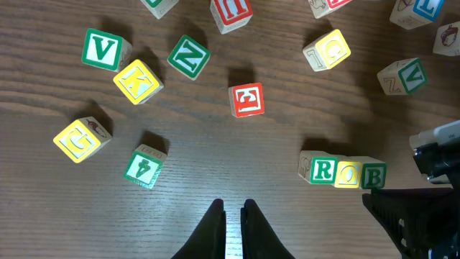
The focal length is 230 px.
Quick check: width of the red-lettered cube near (246, 93) in inches? Answer: 1.3 in
Find the true width of the yellow block near (331, 46). Give it in inches. Answer: 1.1 in
